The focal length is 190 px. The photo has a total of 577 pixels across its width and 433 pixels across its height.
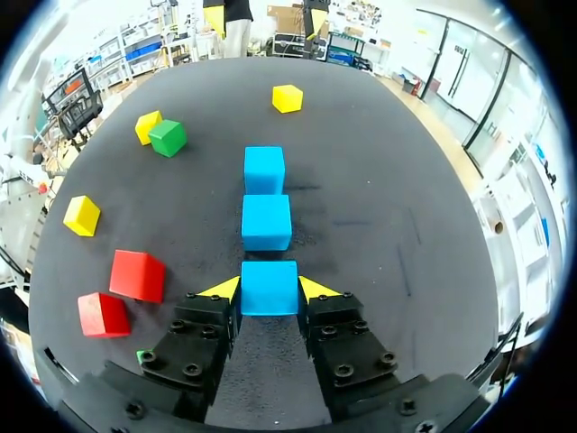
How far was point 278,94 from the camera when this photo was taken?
8.90 inches

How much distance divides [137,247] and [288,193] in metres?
0.142

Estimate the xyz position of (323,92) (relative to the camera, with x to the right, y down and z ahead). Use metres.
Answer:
(0.086, -0.213, 0.291)

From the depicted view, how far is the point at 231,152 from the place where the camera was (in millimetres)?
190

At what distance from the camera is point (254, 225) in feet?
0.379

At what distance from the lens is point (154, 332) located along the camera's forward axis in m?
0.095

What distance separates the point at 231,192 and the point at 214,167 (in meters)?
0.037

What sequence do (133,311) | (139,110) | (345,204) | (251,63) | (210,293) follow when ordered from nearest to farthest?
(210,293)
(133,311)
(345,204)
(139,110)
(251,63)

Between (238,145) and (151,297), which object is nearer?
(151,297)

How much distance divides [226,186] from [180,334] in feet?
0.431

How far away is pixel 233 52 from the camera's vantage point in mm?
2397

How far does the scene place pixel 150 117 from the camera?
0.179 metres

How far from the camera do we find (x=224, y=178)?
17.1cm

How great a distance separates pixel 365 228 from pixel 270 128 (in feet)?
0.513

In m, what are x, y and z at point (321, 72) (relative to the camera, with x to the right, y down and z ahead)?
(0.110, -0.330, 0.363)

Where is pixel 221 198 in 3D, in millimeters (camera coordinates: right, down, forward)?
(-47, -10, 159)

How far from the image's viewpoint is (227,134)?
0.206 metres

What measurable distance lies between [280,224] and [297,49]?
371.2cm

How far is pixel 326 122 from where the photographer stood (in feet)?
0.766

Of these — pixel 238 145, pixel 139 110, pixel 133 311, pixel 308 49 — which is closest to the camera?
pixel 133 311

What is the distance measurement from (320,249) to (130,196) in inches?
7.44

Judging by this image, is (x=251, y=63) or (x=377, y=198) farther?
(x=251, y=63)

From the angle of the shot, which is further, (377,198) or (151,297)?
(377,198)
